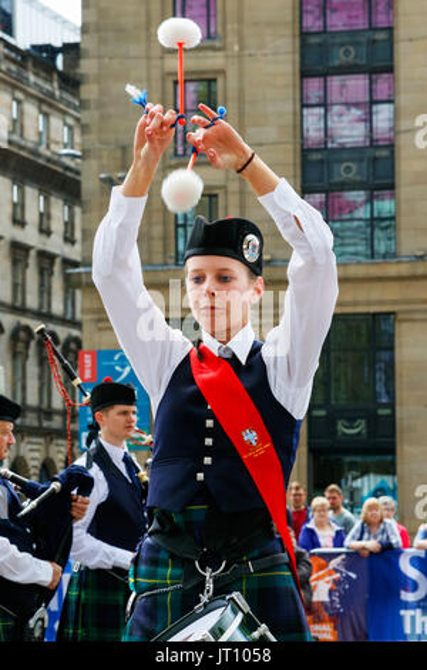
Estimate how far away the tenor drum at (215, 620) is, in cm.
383.2
